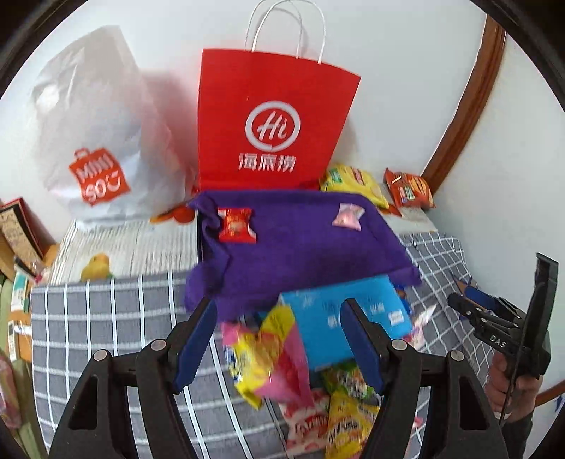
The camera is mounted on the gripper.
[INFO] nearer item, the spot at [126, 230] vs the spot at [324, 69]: The spot at [324, 69]
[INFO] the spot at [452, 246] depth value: 18.0 inches
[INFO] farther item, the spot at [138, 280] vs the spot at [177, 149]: The spot at [177, 149]
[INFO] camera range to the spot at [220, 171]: 13.3 inches
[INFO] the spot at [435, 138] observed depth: 19.1 inches
